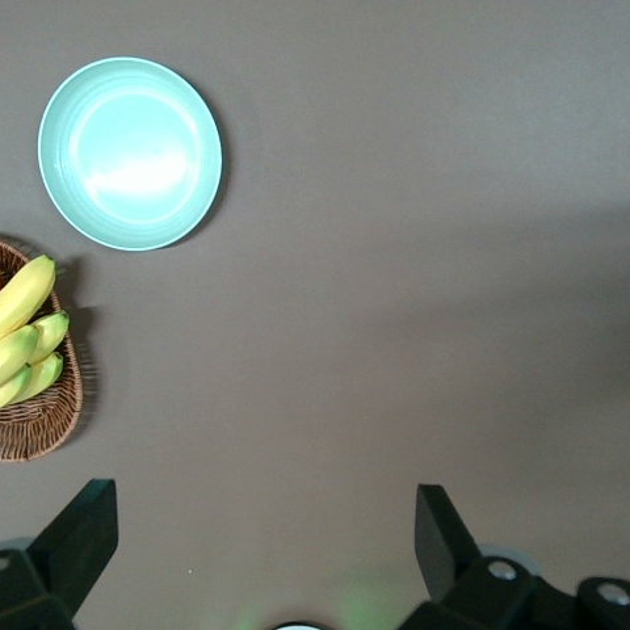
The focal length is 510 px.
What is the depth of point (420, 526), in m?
0.15
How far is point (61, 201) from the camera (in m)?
0.55
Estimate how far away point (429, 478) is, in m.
0.64
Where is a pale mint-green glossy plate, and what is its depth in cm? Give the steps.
Position in the image: (130, 147)
Edges: (129, 58), (129, 250)
Size in pixels = 250 - 58 = 192 px
Physical size ≈ 19.8 cm
Distance from the camera = focal length · physical size / size in pixels = 510 · 19.8 / 192 = 52.6 cm
